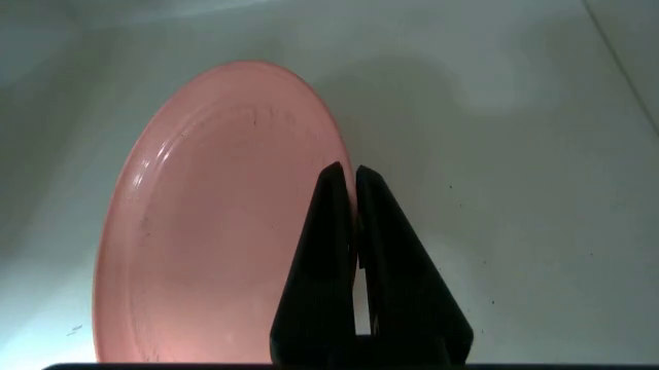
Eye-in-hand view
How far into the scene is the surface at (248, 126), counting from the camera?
About 15.5 cm.

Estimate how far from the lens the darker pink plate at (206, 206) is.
Approximately 17.0 cm.

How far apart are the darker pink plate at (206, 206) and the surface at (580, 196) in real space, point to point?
roughly 17.9 cm

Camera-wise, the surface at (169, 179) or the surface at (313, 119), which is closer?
the surface at (313, 119)

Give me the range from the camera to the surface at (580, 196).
It's roughly 15.5 cm from the lens.

